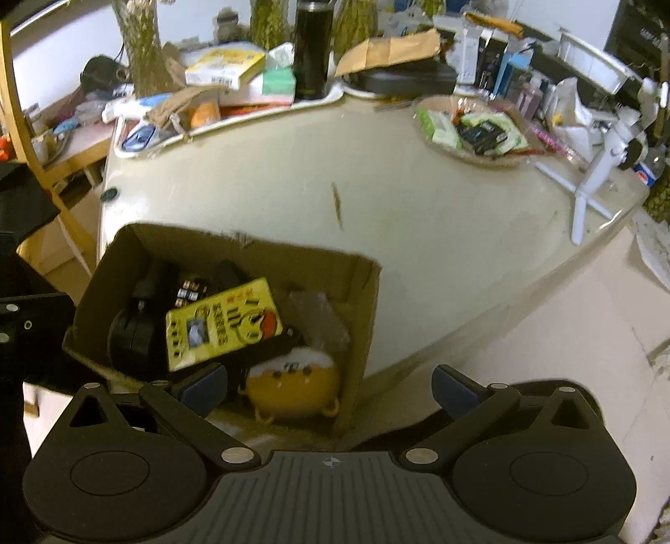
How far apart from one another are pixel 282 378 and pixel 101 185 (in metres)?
0.874

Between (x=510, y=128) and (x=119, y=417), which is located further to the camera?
(x=510, y=128)

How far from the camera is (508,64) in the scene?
50.6 centimetres

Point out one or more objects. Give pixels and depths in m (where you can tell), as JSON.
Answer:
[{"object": "yellow-and-white box", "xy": [224, 67], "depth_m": 0.401}, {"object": "thin brown stick", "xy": [337, 205], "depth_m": 0.371}, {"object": "dark round cap", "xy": [110, 195], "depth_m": 0.363}, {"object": "tall black flask", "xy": [312, 50], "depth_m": 0.425}, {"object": "shallow round dish", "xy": [471, 126]}, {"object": "green tissue pack", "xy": [277, 82], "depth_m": 0.446}]

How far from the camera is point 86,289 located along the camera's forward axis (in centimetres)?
20.5

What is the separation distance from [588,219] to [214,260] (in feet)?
1.938

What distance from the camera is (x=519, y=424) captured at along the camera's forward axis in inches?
2.90

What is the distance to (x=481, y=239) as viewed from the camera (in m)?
0.361

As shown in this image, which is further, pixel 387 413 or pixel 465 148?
pixel 465 148

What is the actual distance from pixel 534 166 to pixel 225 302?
585 mm

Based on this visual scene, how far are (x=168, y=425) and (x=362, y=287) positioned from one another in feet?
0.670

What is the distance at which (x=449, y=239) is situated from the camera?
0.356 metres

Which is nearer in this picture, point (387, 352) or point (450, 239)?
point (387, 352)

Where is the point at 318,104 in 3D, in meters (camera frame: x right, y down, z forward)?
(-0.023, -0.329, 0.485)

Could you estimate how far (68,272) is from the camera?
796mm

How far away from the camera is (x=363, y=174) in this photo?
40.6 cm

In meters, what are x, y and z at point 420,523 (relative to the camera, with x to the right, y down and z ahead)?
(0.014, 0.037, 0.038)

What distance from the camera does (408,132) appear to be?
47.9 centimetres
